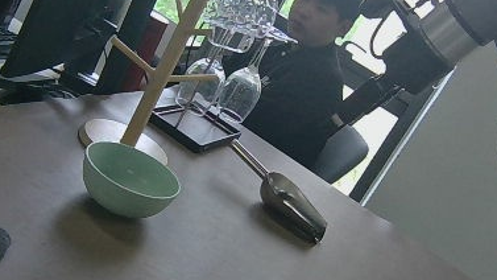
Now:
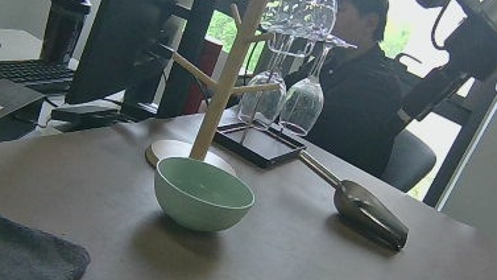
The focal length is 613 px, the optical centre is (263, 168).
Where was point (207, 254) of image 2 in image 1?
[129, 240]
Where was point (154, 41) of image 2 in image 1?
[98, 16]
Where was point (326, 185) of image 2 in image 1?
[254, 175]
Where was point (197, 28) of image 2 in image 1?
[142, 6]
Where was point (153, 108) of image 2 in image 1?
[93, 80]
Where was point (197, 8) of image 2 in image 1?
out of view
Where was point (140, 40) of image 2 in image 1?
[82, 16]
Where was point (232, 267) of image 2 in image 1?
[152, 254]
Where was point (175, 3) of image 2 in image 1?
out of view
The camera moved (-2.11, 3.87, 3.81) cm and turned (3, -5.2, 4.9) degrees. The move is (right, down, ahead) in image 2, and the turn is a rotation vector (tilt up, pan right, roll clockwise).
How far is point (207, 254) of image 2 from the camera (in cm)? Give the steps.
Same point in image 1: (129, 240)
Lens distortion: small
Corrected for the turn = (129, 240) rotated by (-3, 5.2, -4.9) degrees = (193, 280)
Disparity in y = 280 − 254 = 26 px
Pixels from centre = 280 − 168 = 112 px
Depth = (focal length × move down − pixels from centre × move ahead) ÷ disparity = (613 × 3.87 − 112 × 3.81) ÷ 26 = (2372.31 − 426.72) ÷ 26 = 1945.59 ÷ 26 = 74.8 cm
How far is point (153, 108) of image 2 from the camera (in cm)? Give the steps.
Same point in image 1: (93, 80)
Lens distortion: small
Corrected for the turn = (93, 80) rotated by (-3, 5.2, -4.9) degrees = (147, 126)
Disparity in y = 126 − 108 = 18 px
Pixels from centre = 126 − 168 = -42 px
Depth = (focal length × move down − pixels from centre × move ahead) ÷ disparity = (613 × 3.87 − (-42) × 3.81) ÷ 18 = (2372.31 − (-160.02)) ÷ 18 = 2532.33 ÷ 18 = 140.7 cm
